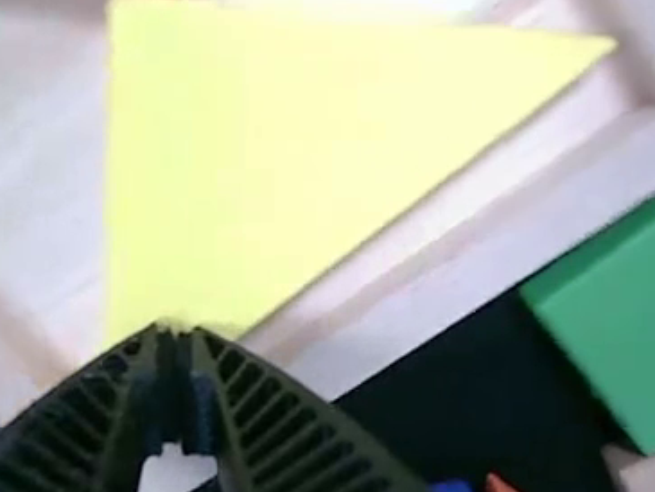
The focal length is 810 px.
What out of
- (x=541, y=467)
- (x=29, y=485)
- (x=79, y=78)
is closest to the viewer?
(x=29, y=485)

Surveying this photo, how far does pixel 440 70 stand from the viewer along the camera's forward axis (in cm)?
12.8

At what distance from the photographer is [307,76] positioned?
127 millimetres

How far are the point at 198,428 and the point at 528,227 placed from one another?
0.06m

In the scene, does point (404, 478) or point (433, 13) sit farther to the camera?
point (433, 13)

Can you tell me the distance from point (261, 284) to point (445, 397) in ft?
0.12

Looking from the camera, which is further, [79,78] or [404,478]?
[79,78]

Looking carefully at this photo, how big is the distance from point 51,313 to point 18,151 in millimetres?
28

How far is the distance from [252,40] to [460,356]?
63 millimetres

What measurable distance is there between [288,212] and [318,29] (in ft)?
0.10

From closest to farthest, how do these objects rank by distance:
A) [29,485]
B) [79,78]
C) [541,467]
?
[29,485]
[79,78]
[541,467]

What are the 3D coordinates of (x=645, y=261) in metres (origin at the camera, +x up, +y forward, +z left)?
(-0.002, 0.135, -0.049)

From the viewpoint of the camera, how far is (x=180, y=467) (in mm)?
141

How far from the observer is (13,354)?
13.2 cm

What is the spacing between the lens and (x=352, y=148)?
13.1cm

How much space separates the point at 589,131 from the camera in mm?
135

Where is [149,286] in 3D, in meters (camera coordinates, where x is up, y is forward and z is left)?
(-0.007, 0.134, 0.030)

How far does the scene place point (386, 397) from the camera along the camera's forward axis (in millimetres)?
142

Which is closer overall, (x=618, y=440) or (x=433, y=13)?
(x=433, y=13)

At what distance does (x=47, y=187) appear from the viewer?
0.412ft

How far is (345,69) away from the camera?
0.13 meters

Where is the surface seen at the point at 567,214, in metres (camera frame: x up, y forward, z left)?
(0.005, 0.135, -0.038)

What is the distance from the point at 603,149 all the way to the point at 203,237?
65 mm
